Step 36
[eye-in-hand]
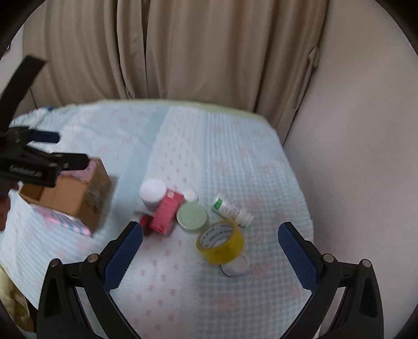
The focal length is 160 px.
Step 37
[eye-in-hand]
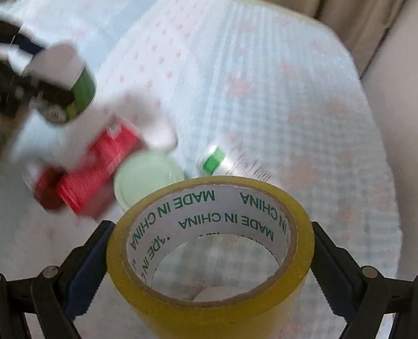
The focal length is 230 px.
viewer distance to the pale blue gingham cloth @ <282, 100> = 30.9 centimetres
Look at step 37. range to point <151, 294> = 7.4 centimetres
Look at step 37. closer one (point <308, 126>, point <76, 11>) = Point <308, 126>
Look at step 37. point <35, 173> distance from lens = 19.1 centimetres
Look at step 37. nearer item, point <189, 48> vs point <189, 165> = Point <189, 165>
